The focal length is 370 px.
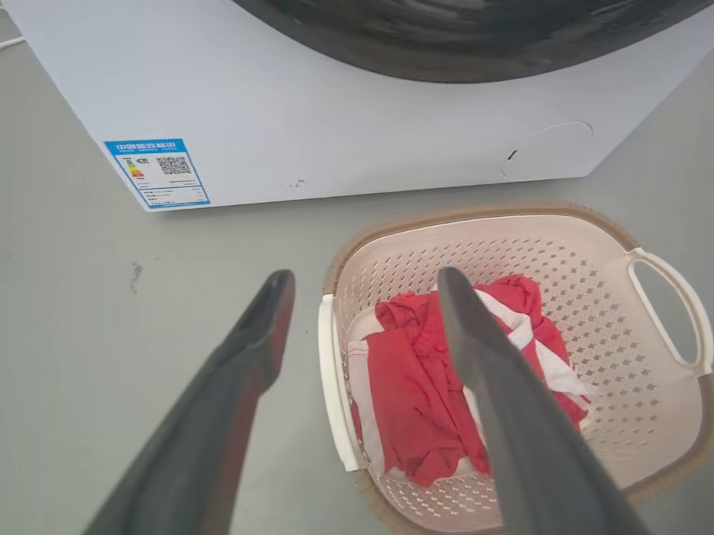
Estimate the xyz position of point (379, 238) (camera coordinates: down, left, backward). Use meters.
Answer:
(-0.026, -0.020, -0.319)

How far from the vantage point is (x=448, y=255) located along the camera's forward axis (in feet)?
1.24

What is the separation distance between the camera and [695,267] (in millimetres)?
498

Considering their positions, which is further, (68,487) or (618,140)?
(618,140)

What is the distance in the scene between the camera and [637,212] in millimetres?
536

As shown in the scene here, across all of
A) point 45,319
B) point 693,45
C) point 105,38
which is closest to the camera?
point 105,38

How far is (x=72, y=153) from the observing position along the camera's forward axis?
1.710 ft

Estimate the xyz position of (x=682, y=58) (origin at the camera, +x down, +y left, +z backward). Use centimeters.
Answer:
(-22.1, -34.4, -34.9)

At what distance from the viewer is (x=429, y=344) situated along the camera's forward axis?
377 mm

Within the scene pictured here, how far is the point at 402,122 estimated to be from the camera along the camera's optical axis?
15.05 inches

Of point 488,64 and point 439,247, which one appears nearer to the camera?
point 488,64

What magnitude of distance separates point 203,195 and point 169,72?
0.549ft

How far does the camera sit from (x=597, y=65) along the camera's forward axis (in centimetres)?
34.4

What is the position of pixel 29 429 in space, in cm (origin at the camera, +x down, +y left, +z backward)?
(16.4, 33.0, -37.5)

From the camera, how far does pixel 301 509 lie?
0.36m

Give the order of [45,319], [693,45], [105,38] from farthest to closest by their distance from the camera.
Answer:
[45,319] → [693,45] → [105,38]

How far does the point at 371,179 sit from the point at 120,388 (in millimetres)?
367

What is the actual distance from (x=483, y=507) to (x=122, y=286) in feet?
1.44

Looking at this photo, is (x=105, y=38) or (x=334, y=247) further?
(x=334, y=247)

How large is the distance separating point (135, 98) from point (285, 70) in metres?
0.13

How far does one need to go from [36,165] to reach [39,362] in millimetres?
286

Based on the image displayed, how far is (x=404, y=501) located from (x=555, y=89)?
42.1 cm

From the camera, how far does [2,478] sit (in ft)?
1.16
